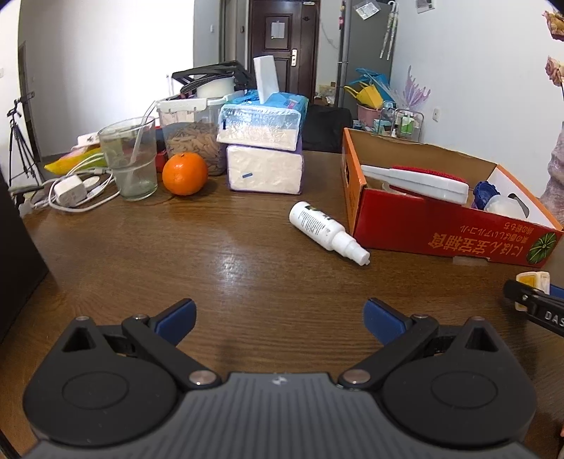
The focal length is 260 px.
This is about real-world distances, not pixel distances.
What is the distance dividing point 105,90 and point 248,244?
3.185 meters

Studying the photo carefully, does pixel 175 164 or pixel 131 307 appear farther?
pixel 175 164

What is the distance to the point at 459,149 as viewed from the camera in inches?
48.28

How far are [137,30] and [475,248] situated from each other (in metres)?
3.089

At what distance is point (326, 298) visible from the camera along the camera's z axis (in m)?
0.223

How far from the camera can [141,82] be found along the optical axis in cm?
213.4

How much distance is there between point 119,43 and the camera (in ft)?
5.993

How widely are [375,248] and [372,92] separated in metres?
2.424

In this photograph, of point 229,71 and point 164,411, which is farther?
point 229,71

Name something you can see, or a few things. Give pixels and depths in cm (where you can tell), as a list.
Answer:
- orange [185, 174]: 32.7 cm
- spray bottle [325, 231]: 26.0 cm
- glass [128, 159]
- lidded tub [192, 141]: 36.9 cm

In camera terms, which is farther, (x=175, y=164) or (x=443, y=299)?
(x=175, y=164)

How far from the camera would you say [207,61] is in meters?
2.408

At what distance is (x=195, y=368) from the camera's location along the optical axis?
0.063 m

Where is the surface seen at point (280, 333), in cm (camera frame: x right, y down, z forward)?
(0.0, 7.6, 19.4)

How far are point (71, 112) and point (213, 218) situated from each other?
364.9cm

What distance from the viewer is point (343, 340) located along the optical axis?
19.0 cm

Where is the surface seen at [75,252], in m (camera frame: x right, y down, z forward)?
(-0.251, 0.021, 0.250)

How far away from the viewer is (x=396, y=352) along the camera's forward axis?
0.228 feet
